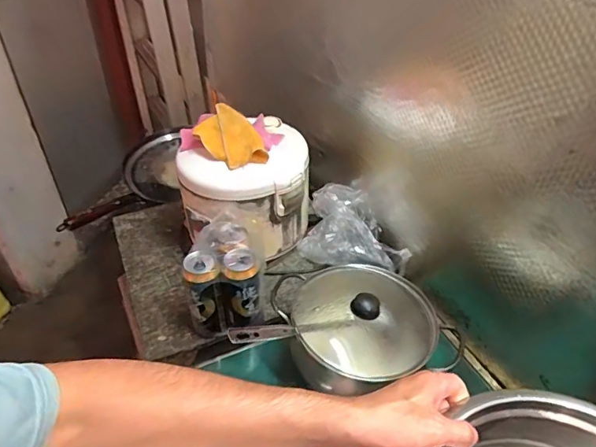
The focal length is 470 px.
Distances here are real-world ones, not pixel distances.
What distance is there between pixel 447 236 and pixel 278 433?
0.613 m

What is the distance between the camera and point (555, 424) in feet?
1.471

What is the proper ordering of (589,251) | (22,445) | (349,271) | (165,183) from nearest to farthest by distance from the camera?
(22,445) → (589,251) → (349,271) → (165,183)

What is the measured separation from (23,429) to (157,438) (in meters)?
0.096

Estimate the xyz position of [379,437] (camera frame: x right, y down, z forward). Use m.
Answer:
(0.070, 0.182, 0.395)

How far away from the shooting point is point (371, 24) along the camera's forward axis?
1620mm

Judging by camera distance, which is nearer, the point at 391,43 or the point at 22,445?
the point at 22,445

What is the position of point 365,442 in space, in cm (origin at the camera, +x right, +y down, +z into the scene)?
(5.8, 18.7, 39.4)

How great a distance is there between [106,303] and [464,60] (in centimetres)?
195.3

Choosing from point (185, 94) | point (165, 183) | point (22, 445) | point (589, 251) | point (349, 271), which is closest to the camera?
point (22, 445)

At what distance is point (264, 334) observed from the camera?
674mm

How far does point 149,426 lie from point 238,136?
0.615 m

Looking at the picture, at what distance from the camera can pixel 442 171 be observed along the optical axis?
2.706 feet

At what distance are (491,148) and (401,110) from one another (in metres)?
0.211

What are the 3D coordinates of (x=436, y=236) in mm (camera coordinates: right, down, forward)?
(269, 26, 914)

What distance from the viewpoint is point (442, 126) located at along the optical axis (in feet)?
2.502

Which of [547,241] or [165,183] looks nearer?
[547,241]

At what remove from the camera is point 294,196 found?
0.909m

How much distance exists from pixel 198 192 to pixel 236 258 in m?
0.185

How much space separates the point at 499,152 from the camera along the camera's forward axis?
0.680 metres

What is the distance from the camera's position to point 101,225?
222.8cm

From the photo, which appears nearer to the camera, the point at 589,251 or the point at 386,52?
the point at 589,251

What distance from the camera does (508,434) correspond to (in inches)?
18.50
